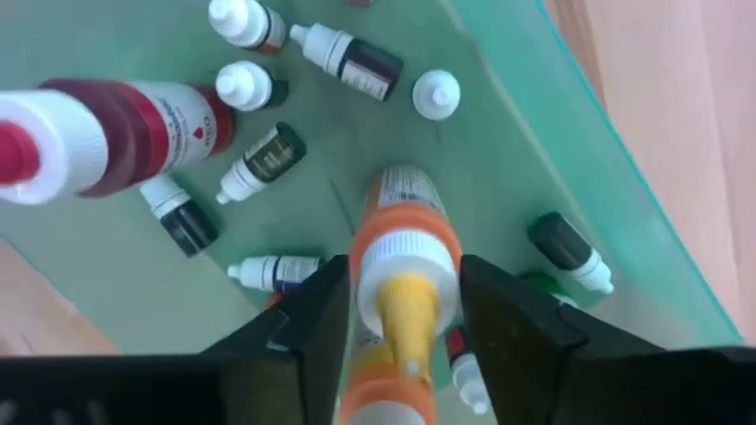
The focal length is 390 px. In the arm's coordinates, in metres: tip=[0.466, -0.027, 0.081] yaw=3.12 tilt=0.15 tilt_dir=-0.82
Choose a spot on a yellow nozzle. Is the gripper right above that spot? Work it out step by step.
Yellow nozzle: at (402, 278)
Spot straight below the gripper: (414, 276)
Gap right in the picture ~ -0.002 m
Gap up in the picture ~ 0.005 m
Picture right, in the arm's axes = (cos(yaw), sin(yaw)) = (cos(3.12), sin(3.12)) = (-1.000, 0.022)
Picture up, in the arm's axes = (-sin(yaw), cos(yaw)) = (-0.022, -1.000)
Move = gap right * picture right + gap up * picture up = -0.002 * (-1.000, 0.022) + 0.005 * (-0.022, -1.000) = (0.002, -0.005) m
New position = tip + move = (0.466, -0.027) + (0.002, -0.005) = (0.468, -0.032) m
Distance to move = sqrt(0.002**2 + (-0.005)**2) = 0.005 m
Lined up (within 0.02 m)? 0.005 < 0.02, so yes
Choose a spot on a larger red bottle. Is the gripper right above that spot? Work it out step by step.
Larger red bottle: at (130, 124)
Spot straight below the gripper: (414, 276)
Gap right in the picture ~ -0.085 m
Gap up in the picture ~ 0.041 m
Picture right, in the arm's axes = (cos(yaw), sin(yaw)) = (cos(3.12), sin(3.12)) = (-1.000, 0.022)
Picture up, in the arm's axes = (-sin(yaw), cos(yaw)) = (-0.022, -1.000)
Move = gap right * picture right + gap up * picture up = -0.085 * (-1.000, 0.022) + 0.041 * (-0.022, -1.000) = (0.084, -0.043) m
New position = tip + move = (0.466, -0.027) + (0.084, -0.043) = (0.550, -0.070) m
Distance to move = sqrt(0.084**2 + (-0.043)**2) = 0.094 m
Lined up (within 0.02 m)? 0.094 >= 0.02, so no
